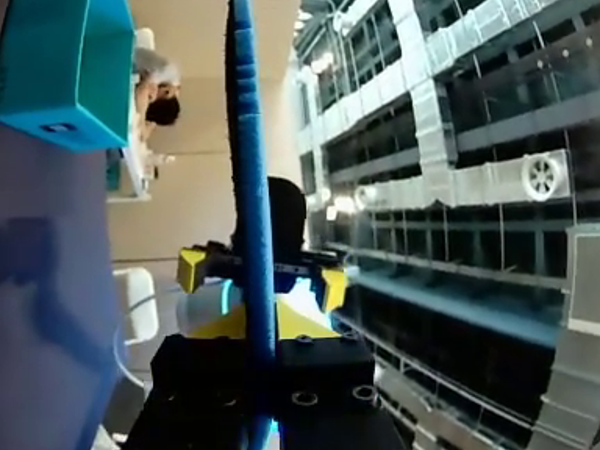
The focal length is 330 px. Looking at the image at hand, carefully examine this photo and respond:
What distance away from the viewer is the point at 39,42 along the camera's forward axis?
0.28 meters

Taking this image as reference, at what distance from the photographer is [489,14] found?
3.03 m

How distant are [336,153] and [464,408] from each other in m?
6.08

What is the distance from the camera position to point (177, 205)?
232.2 centimetres

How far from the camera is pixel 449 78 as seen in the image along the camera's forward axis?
175.62 inches

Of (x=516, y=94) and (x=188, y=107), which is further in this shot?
(x=516, y=94)

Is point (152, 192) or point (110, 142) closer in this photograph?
point (110, 142)

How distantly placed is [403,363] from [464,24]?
5.96 m

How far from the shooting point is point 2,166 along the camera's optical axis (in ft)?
1.03

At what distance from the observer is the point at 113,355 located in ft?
2.67

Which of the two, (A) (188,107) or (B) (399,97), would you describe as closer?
(A) (188,107)

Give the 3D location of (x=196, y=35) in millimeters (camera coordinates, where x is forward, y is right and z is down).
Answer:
(2182, -797, -1472)

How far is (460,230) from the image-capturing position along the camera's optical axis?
5.16 metres

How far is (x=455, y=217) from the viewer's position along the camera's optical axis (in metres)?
5.22

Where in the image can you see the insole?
(242, 155)

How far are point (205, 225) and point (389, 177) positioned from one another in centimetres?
460.3

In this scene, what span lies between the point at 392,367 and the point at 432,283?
2075mm

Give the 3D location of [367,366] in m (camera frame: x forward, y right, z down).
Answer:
(0.070, 0.016, 0.032)
